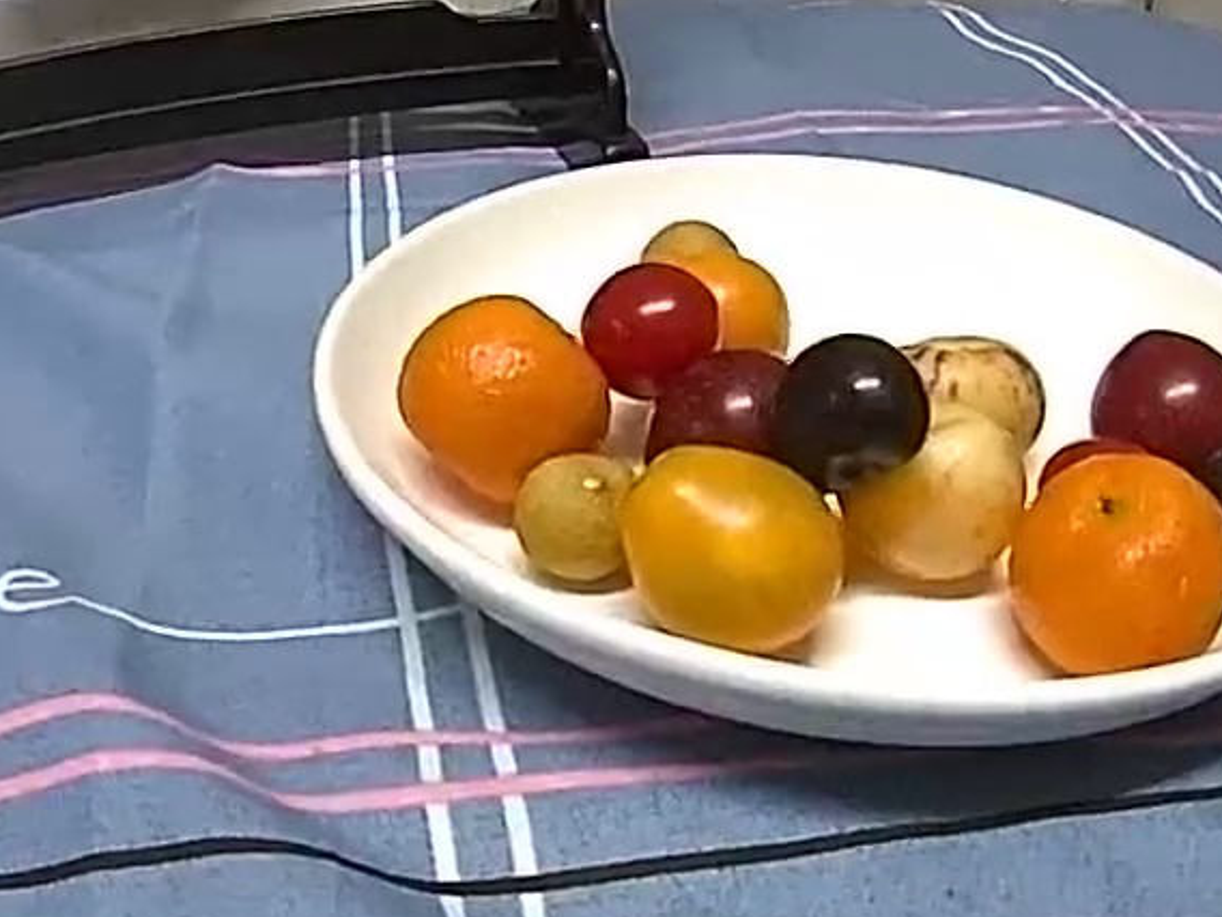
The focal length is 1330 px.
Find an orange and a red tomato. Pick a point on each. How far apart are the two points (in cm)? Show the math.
Orange: pixel (504, 390), depth ~ 26.7 cm
Red tomato: pixel (648, 323), depth ~ 28.1 cm
Gap across the image ~ 3.5 cm
Depth gap = 28.1 - 26.7 = 1.4 cm
Total distance = sqrt(gap across the image**2 + depth gap**2) = sqrt(3.5**2 + 1.4**2) = 3.8 cm
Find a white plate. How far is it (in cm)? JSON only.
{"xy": [874, 246], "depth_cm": 37.9}
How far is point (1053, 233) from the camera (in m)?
0.367
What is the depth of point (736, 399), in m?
0.256
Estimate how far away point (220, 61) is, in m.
0.449
